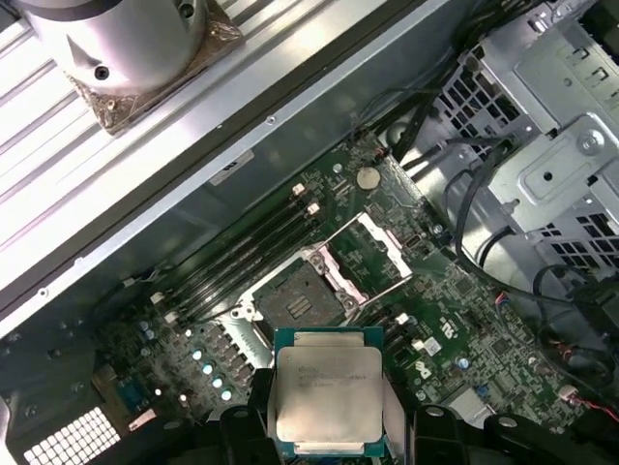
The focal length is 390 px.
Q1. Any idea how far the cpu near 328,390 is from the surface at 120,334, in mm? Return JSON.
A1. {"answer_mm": 244}

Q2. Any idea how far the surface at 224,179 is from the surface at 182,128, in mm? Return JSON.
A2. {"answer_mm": 162}

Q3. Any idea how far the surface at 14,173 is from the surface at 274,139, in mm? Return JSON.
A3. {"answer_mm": 303}

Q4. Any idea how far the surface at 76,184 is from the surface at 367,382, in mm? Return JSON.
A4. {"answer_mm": 337}

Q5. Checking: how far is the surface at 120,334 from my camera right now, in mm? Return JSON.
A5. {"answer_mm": 328}

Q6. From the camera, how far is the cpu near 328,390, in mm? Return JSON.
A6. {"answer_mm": 154}

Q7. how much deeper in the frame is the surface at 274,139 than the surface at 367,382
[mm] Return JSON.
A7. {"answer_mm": 49}

